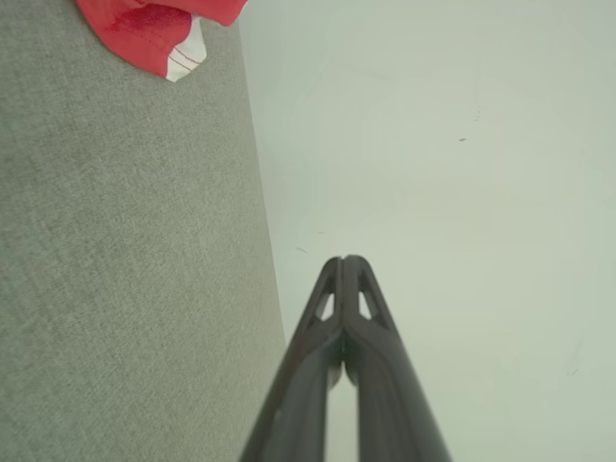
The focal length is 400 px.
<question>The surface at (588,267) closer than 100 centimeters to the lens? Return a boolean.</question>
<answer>true</answer>
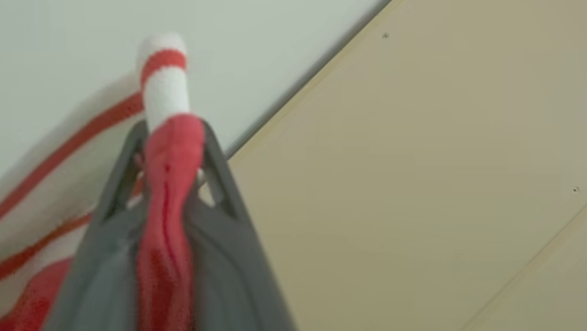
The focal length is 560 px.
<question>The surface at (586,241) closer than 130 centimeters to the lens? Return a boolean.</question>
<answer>true</answer>
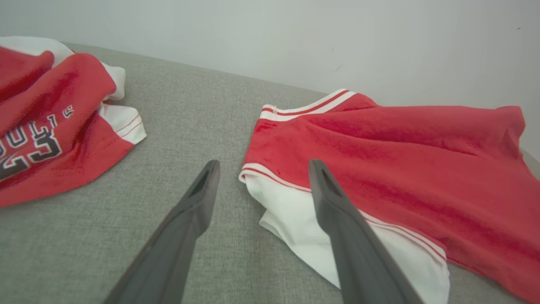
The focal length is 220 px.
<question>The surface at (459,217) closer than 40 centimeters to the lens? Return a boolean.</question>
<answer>true</answer>
